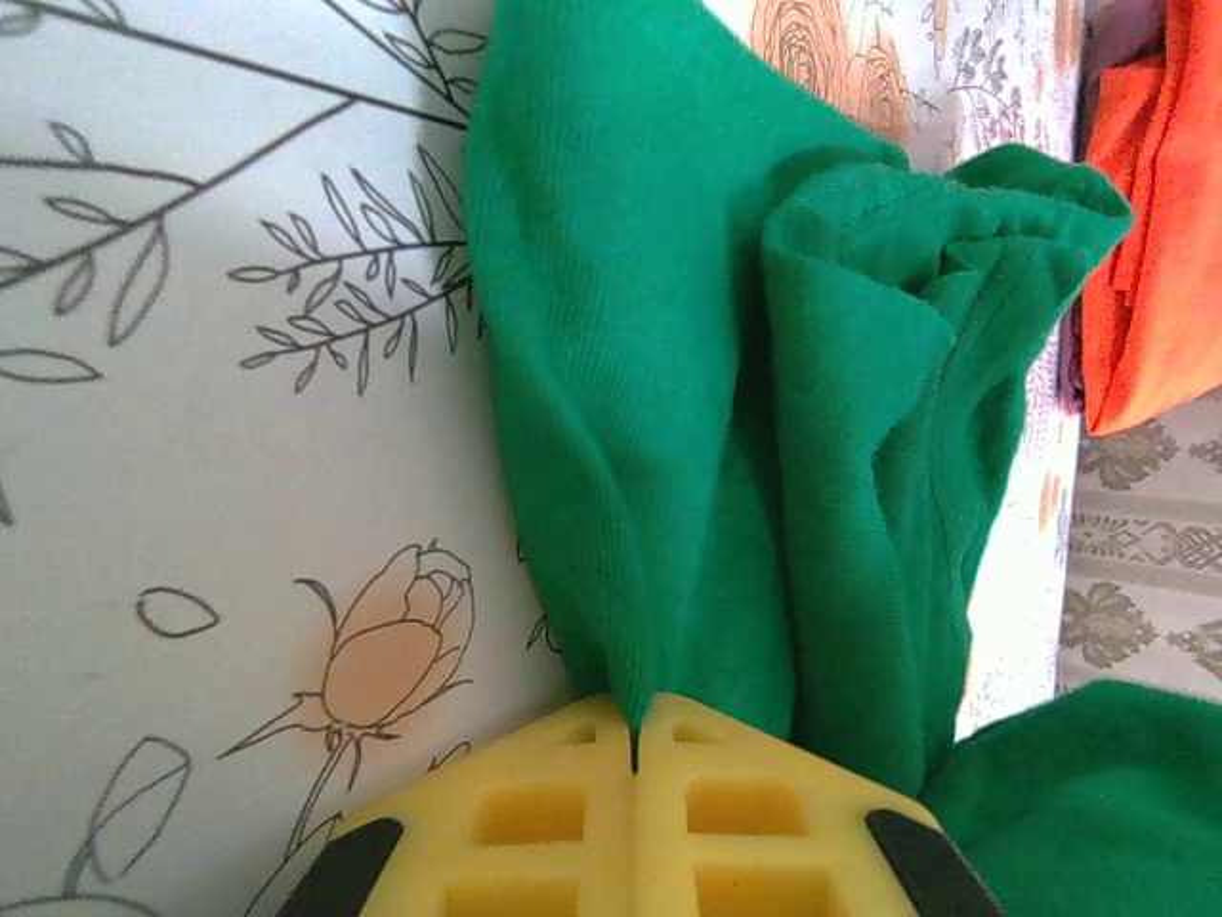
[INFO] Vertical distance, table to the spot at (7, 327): 0.0 cm
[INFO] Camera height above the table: 5.9 cm
